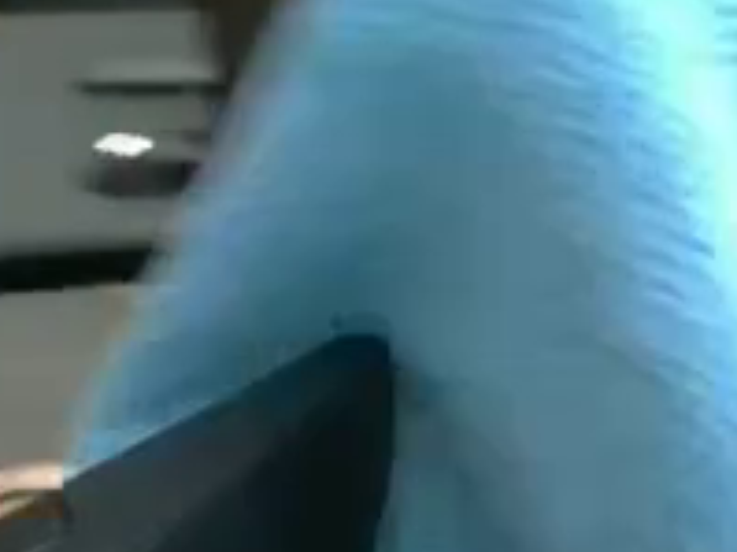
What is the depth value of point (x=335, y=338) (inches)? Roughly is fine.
Somewhere near 4 inches.
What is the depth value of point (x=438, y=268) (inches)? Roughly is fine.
Somewhere near 4 inches.
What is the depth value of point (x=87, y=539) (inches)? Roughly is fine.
Somewhere near 3 inches.
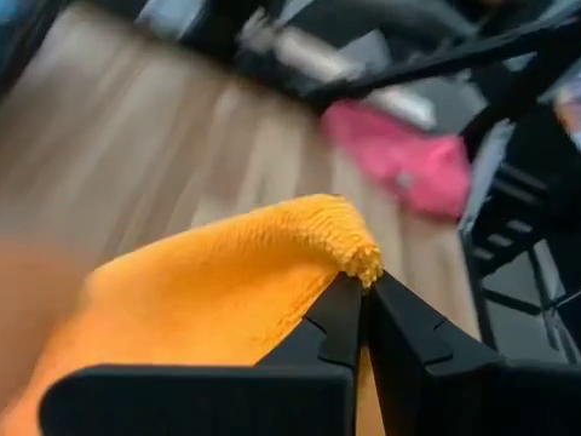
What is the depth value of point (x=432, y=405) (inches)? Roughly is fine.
Somewhere near 2 inches.
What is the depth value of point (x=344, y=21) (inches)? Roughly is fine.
Somewhere near 72 inches.
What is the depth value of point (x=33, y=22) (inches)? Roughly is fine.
Somewhere near 12 inches.
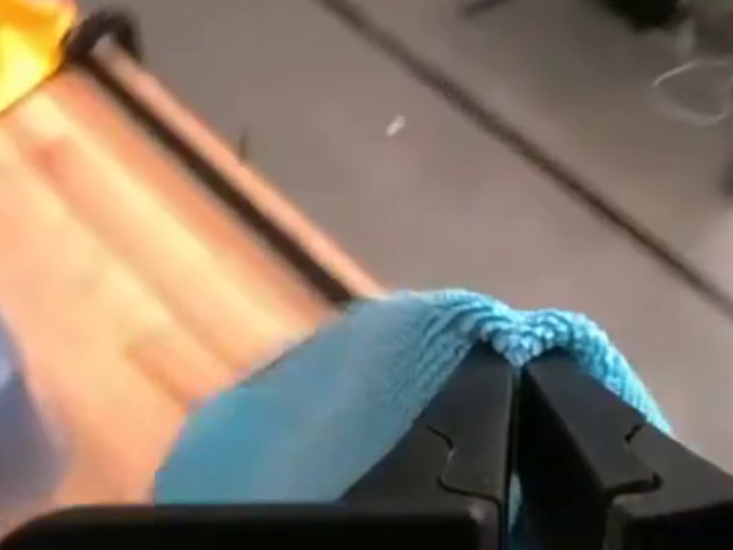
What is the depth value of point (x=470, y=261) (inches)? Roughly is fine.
Somewhere near 70 inches.
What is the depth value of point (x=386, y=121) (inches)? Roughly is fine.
Somewhere near 81 inches.
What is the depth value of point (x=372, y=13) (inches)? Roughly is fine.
Somewhere near 94 inches.
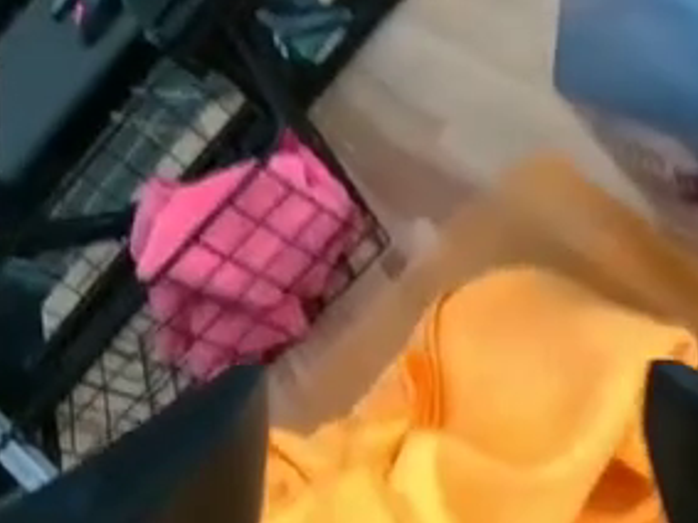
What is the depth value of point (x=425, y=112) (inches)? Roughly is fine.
Somewhere near 23 inches.
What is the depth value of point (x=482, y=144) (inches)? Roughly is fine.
Somewhere near 20 inches.
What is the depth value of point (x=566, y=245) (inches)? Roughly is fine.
Somewhere near 15 inches.
